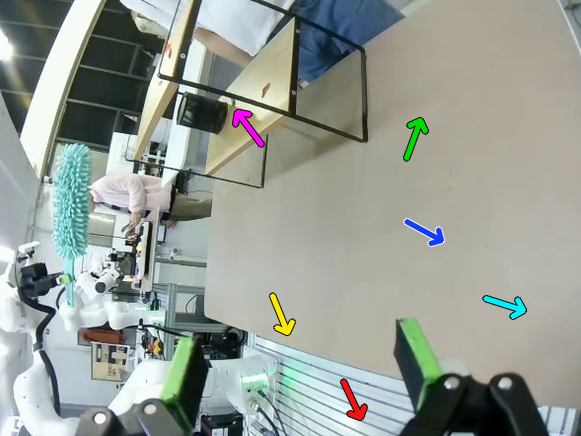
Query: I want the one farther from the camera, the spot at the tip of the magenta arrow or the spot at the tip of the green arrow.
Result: spot at the tip of the magenta arrow
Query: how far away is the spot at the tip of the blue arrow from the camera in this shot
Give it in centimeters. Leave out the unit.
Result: 44.3
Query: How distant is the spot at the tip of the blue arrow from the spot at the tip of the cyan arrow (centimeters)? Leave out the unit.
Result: 14.9
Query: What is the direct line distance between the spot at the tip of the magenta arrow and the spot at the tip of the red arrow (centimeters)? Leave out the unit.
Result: 71.4
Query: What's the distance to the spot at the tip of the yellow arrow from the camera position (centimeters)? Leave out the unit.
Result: 73.1
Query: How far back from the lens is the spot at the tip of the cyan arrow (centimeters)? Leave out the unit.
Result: 32.5
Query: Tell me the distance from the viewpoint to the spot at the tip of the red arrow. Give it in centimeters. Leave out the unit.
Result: 68.7
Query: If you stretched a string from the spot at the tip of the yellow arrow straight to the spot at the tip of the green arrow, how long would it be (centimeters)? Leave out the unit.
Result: 49.7
